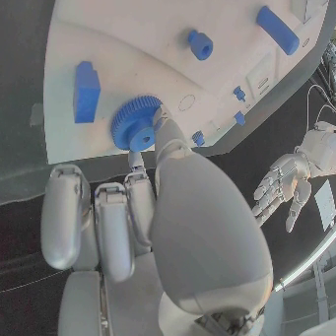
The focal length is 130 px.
The 3D distance between the gear at <137, 121> and the blue block at <86, 90> comes to 0.06 m.
The object referred to as the blue block at <86, 90> is roughly 0.03 m long.
Of the gear at <137, 121> and the blue block at <86, 90>, the one sitting further away is the gear.
